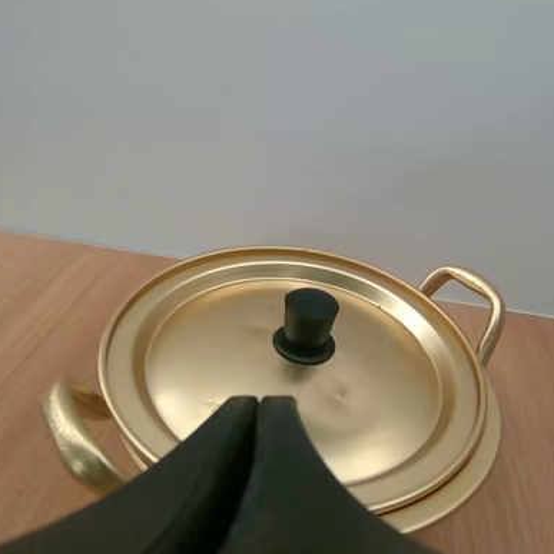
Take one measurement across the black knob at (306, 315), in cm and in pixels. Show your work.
Actual span ≈ 3.2 cm
Edges: (301, 364), (309, 287)
Span in the image = sqrt((309 - 301)^2 + (364 - 287)^2) = 77 px
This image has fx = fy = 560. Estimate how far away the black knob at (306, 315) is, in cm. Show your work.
Distance from the camera = focal length * actual span / span in the image = 560 * 3.2 / 77 = 23.3 cm
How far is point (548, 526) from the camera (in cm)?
27.0
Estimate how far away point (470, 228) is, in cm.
41.2
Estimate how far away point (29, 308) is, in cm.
36.9
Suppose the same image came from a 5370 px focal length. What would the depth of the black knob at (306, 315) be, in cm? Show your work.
Distance from the camera = focal length * actual span / span in the image = 5370 * 3.2 / 77 = 223.2 cm
